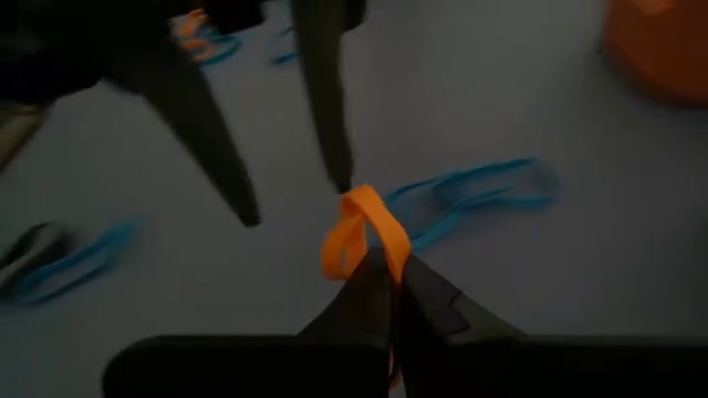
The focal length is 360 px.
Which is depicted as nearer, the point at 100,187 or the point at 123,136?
the point at 100,187

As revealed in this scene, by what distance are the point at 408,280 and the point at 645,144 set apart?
9.51 inches

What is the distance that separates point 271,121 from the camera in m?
0.309

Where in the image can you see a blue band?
(476, 194)

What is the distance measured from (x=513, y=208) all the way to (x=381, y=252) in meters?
0.147

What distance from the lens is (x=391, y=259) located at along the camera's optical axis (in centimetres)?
9.2

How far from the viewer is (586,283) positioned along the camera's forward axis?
7.21 inches

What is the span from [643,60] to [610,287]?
0.187m

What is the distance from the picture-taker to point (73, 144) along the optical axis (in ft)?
1.087

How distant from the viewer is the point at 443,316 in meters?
0.064

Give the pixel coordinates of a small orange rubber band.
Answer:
(358,231)

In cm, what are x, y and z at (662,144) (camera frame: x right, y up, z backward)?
(20.0, 3.7, -23.2)

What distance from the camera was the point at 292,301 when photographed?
0.660ft

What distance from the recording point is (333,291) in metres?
0.201

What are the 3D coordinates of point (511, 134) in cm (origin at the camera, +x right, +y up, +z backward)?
(11.2, 4.8, -25.8)

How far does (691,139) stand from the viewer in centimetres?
23.1

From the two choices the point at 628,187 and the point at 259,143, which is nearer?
the point at 628,187

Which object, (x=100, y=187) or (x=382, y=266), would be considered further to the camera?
(x=100, y=187)

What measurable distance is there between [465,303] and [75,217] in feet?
1.009
